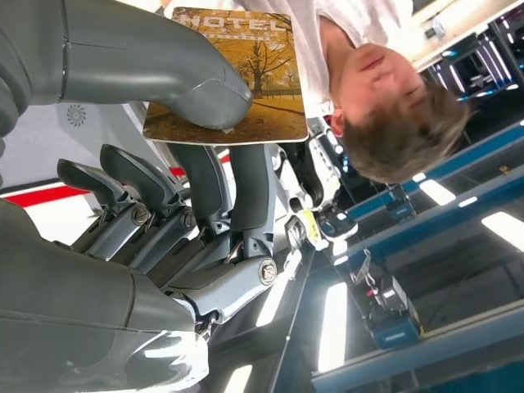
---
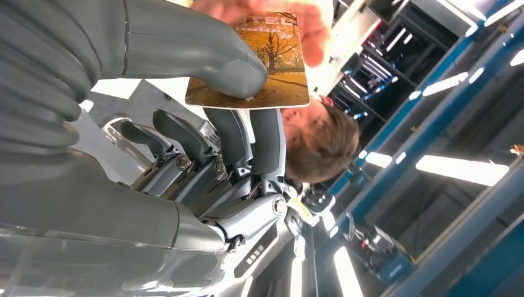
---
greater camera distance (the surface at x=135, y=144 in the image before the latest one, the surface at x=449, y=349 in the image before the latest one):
The surface at x=449, y=349 in the image before the latest one
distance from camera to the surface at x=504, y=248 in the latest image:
145 cm
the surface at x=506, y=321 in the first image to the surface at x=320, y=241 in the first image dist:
99 cm
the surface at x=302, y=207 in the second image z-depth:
192 cm
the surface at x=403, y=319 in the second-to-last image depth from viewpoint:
187 cm
